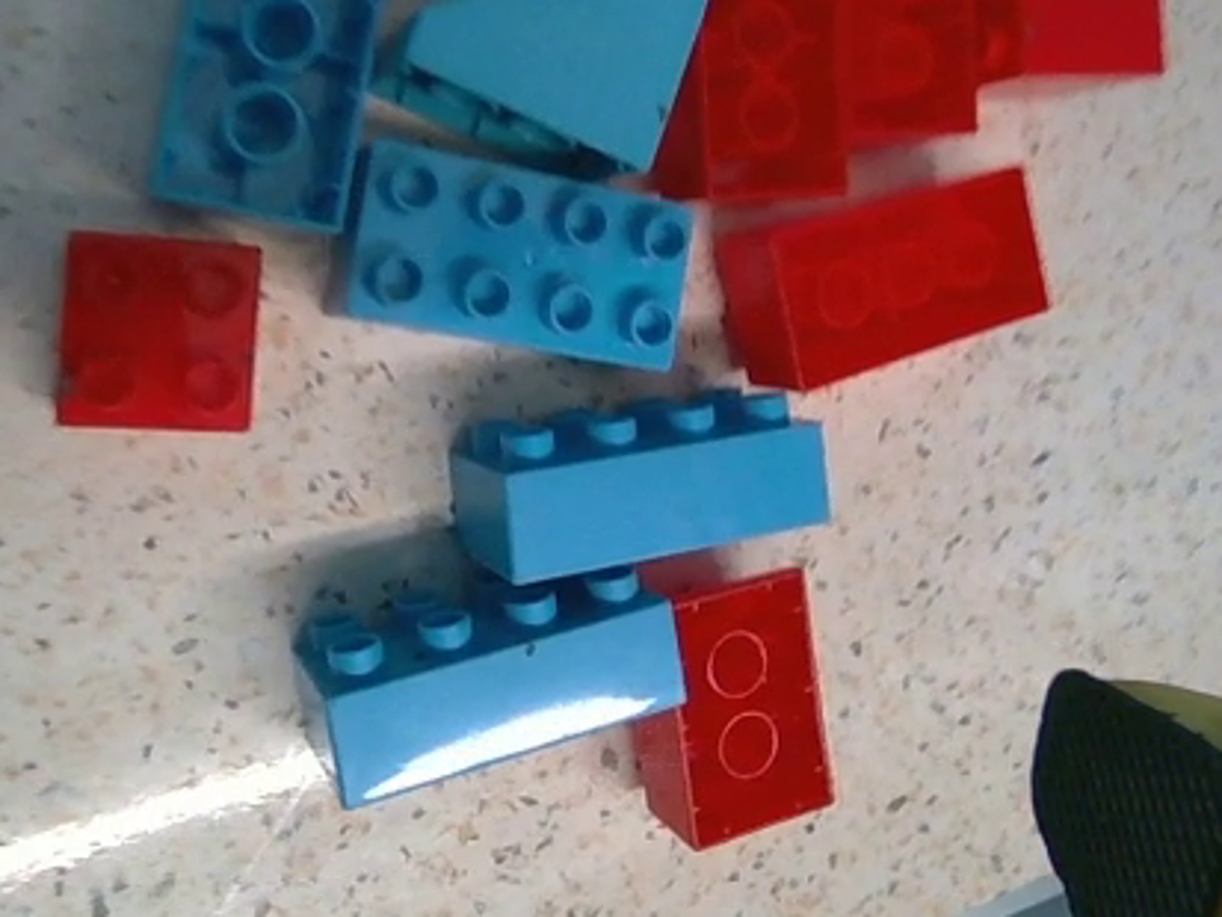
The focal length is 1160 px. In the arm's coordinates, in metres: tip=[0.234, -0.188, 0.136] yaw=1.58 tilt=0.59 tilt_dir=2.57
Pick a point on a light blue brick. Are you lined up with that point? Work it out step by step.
Light blue brick: pixel (486, 684)
Where the gripper would land: (249, 509)
Error right in the picture ~ 0.035 m
Error up in the picture ~ -0.026 m
Picture right, in the arm's axes = (cos(yaw), sin(yaw)) = (cos(1.58), sin(1.58)) = (-0.009, 1.000)
Picture up, in the arm's axes = (-sin(yaw), cos(yaw)) = (-1.000, -0.009)
Move = error right * picture right + error up * picture up = 0.035 * (-0.009, 1.000) + (-0.026) * (-1.000, -0.009) = (0.026, 0.035) m
Goal = tip + move = (0.234, -0.188) + (0.026, 0.035) = (0.260, -0.153) m
Distance to move = sqrt(0.026**2 + 0.035**2) = 0.044 m
Lined up (within 0.02 m)? 0.044 >= 0.02, so no
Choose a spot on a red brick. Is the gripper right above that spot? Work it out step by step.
Red brick: pixel (735, 705)
Where the gripper would land: (249, 509)
Error right in the picture ~ 0.088 m
Error up in the picture ~ -0.039 m
Picture right, in the arm's axes = (cos(yaw), sin(yaw)) = (cos(1.58), sin(1.58)) = (-0.009, 1.000)
Picture up, in the arm's axes = (-sin(yaw), cos(yaw)) = (-1.000, -0.009)
Move = error right * picture right + error up * picture up = 0.088 * (-0.009, 1.000) + (-0.039) * (-1.000, -0.009) = (0.038, 0.088) m
Goal = tip + move = (0.234, -0.188) + (0.038, 0.088) = (0.272, -0.100) m
Distance to move = sqrt(0.038**2 + 0.088**2) = 0.096 m
Lined up (within 0.02 m)? 0.096 >= 0.02, so no
